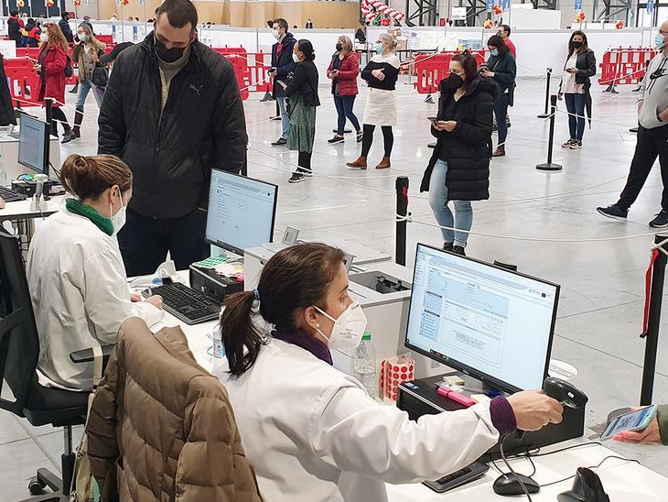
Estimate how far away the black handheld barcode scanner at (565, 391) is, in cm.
206.1
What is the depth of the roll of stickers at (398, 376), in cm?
285.7
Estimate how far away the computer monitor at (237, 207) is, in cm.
391.4
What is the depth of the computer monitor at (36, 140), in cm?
598.6
